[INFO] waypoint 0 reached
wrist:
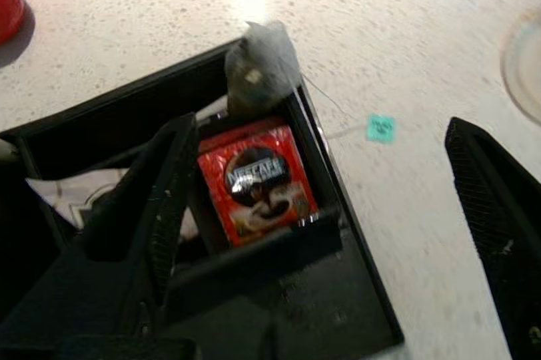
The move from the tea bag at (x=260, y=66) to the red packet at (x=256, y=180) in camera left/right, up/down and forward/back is 0.6 centimeters left, 6.6 centimeters down and 5.0 centimeters forward.
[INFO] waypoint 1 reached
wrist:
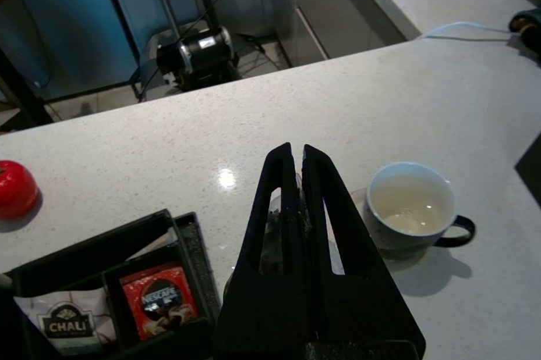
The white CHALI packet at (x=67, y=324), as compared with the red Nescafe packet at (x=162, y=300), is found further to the left in the image.
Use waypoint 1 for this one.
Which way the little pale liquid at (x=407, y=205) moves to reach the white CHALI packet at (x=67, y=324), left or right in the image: left.
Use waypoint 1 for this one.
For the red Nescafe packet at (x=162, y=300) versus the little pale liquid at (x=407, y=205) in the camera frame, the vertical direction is down.
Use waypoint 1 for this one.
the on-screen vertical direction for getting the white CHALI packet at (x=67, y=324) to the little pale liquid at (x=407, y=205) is up
